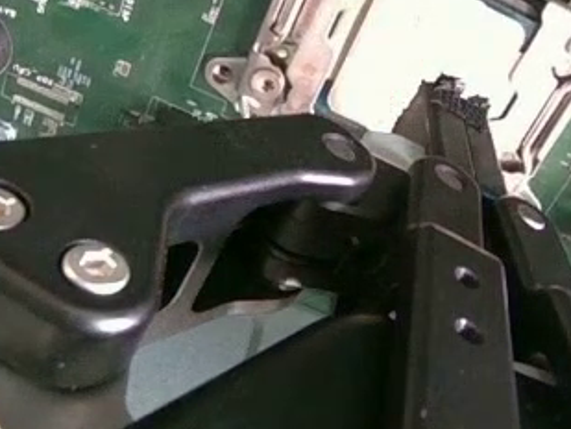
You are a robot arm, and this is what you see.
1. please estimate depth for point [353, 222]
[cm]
11.0 centimetres
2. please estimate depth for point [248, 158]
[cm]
10.2 centimetres
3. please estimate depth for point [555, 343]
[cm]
9.1 centimetres
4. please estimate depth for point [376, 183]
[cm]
11.8 centimetres
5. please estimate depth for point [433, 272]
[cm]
8.9 centimetres
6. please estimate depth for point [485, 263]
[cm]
9.6 centimetres
